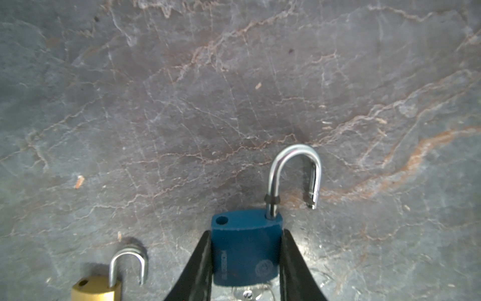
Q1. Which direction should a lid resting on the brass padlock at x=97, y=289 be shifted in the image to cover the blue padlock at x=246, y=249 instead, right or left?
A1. right

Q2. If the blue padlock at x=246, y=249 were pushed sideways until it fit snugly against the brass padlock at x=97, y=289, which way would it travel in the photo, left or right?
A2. left

